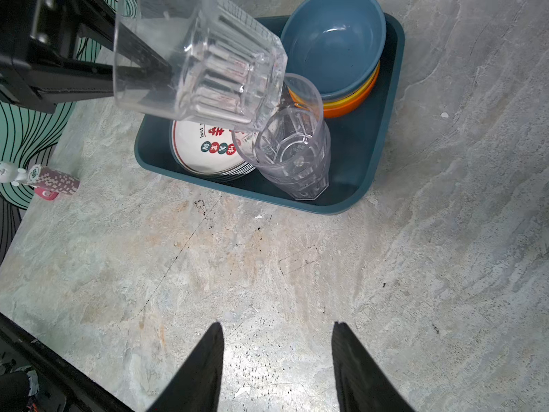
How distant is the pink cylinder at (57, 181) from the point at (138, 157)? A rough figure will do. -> 26 cm
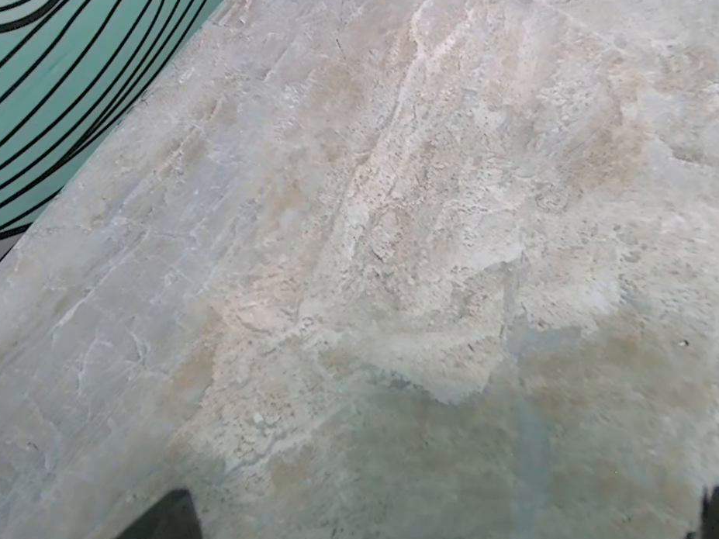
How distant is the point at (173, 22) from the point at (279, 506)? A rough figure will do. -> 30 cm
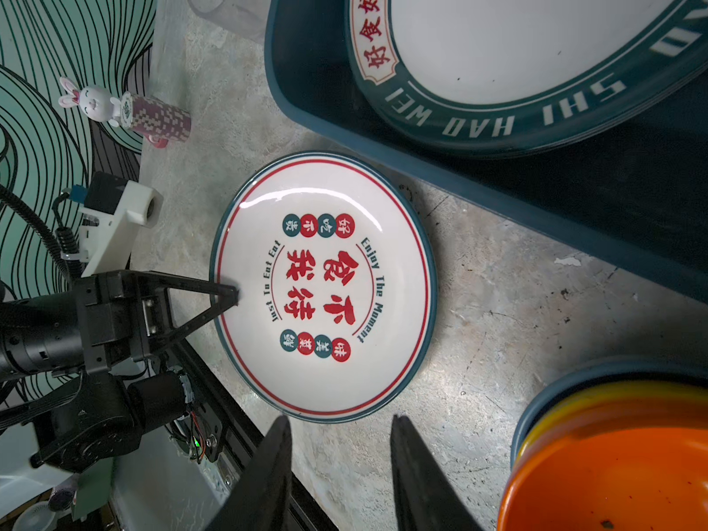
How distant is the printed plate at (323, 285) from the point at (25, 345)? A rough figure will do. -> 22 cm
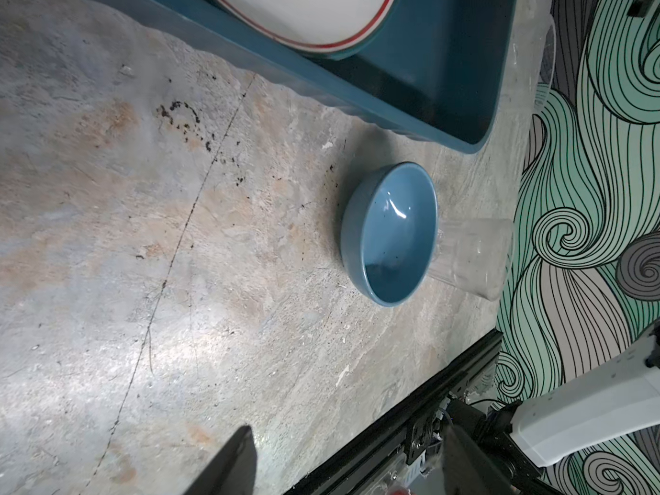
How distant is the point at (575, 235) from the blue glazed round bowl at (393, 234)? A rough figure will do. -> 53 cm
